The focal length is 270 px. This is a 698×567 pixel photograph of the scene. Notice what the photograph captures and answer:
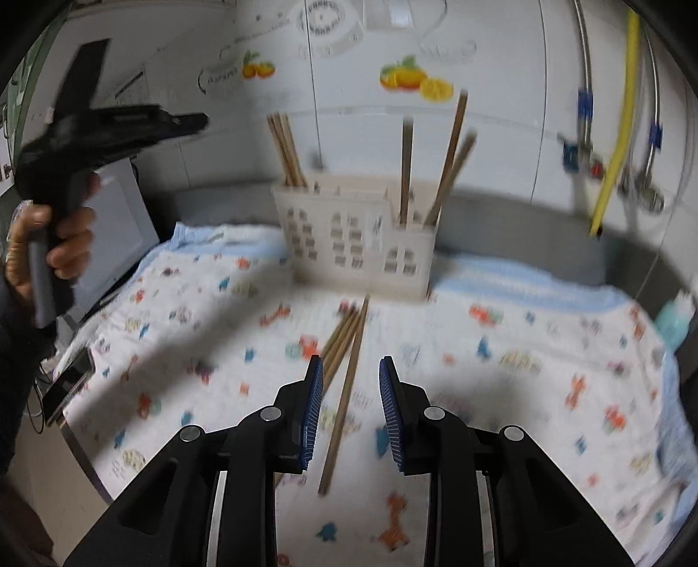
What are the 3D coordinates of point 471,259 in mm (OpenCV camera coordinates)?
(189, -57, 381)

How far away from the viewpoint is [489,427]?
0.205m

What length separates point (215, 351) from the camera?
298 mm

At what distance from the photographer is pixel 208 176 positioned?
0.464 m

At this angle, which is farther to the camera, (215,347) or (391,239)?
(215,347)

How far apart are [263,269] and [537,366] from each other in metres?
0.410

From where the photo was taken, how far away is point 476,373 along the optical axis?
0.251 m

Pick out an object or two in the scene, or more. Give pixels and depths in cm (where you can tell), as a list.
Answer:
- grey appliance (118, 227)
- phone (70, 384)
- cream utensil holder (358, 244): 29.9 cm
- patterned cloth (524, 349): 26.3 cm

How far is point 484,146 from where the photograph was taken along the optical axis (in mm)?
294

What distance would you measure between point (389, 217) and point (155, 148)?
592 mm

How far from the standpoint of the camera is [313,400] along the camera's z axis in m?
0.093

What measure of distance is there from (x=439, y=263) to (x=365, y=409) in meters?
0.247

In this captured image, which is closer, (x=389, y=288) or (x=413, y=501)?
(x=413, y=501)

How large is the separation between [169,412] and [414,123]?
0.478 m

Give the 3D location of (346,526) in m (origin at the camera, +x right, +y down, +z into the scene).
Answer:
(-0.002, 0.182, 0.155)

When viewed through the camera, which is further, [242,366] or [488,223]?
[488,223]

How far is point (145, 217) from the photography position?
47.5 centimetres

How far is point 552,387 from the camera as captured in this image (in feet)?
0.721
